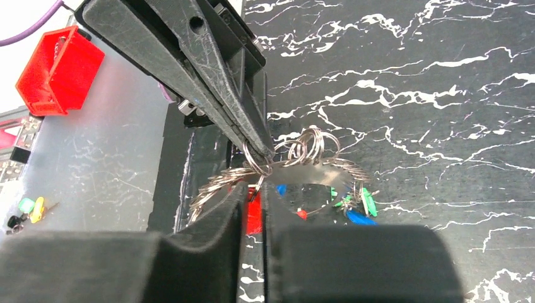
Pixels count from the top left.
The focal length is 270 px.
Judging by the image, how wide do you think the red basket near x=60, y=71 is, in cm? A rough figure will do. Write numbers in words. -> fourteen centimetres
If I'm looking through this camera, how far away is the red basket near x=60, y=71, in cm? A rough figure will do. Write numbers in words. -> fifty-three centimetres
